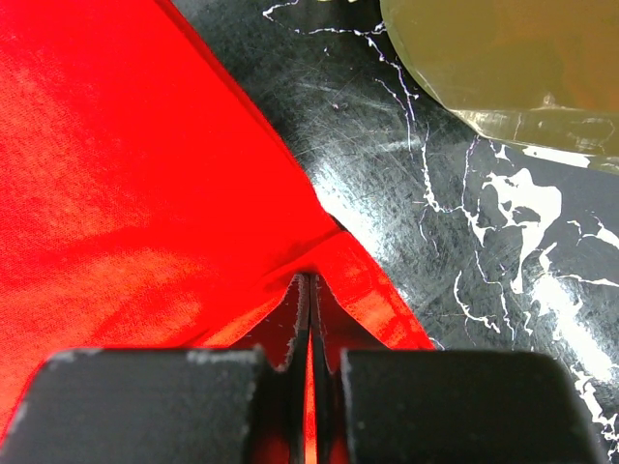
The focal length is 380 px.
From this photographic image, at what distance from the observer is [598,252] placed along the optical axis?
172mm

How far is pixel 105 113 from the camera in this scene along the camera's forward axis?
0.12 metres

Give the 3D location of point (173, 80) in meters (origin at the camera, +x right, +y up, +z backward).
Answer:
(-0.047, 0.052, -0.125)

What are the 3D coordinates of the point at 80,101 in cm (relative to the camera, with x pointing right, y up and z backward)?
(-7.6, 4.4, -12.3)

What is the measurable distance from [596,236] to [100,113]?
20.8 centimetres

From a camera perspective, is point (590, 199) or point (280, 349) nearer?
point (280, 349)

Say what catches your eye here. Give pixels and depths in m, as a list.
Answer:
- red cloth (145, 193): 0.134 m

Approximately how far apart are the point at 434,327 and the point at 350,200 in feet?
0.24

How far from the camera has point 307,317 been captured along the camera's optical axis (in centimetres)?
10.3

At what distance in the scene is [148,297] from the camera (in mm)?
144

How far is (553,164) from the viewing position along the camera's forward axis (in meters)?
0.16

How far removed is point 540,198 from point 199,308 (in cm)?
14.8

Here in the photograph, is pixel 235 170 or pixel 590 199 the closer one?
pixel 235 170

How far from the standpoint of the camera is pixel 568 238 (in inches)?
6.60

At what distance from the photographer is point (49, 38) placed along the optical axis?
11.7 centimetres

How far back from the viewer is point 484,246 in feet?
0.53

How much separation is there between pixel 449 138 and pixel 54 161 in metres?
0.14
